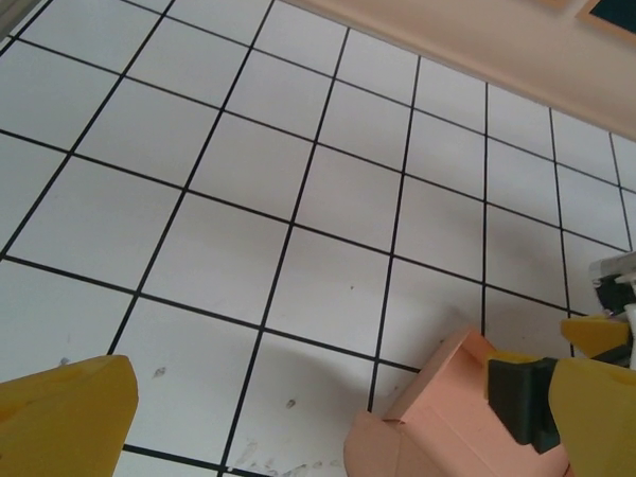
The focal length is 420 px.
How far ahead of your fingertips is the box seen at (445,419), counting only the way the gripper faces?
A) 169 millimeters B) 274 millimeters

A

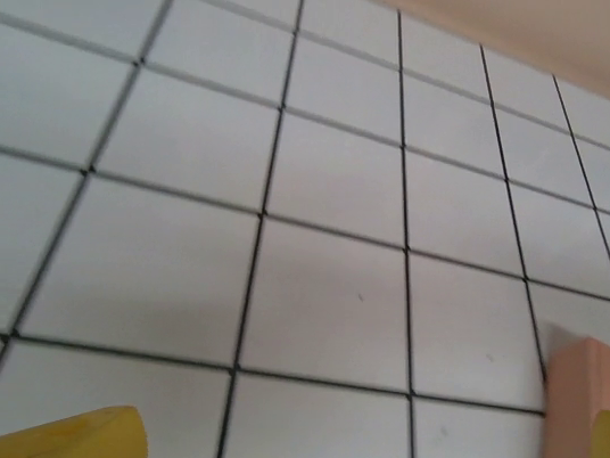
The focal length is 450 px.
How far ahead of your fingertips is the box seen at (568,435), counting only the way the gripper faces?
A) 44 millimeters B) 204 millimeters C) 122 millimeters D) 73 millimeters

C

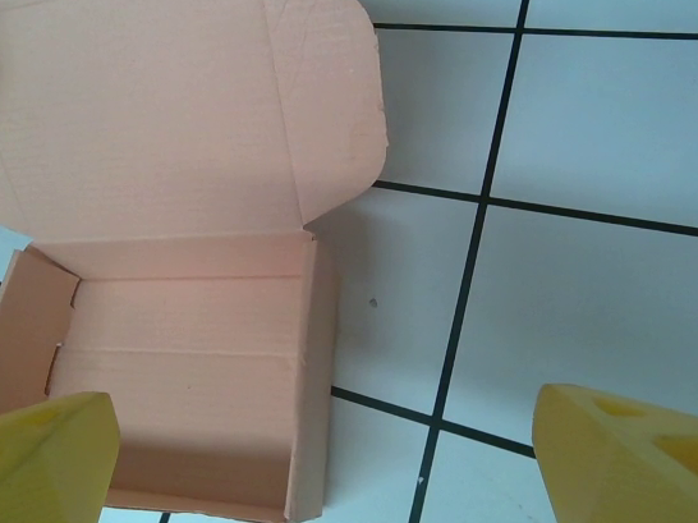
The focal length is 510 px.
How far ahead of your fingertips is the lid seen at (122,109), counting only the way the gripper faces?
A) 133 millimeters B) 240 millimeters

A

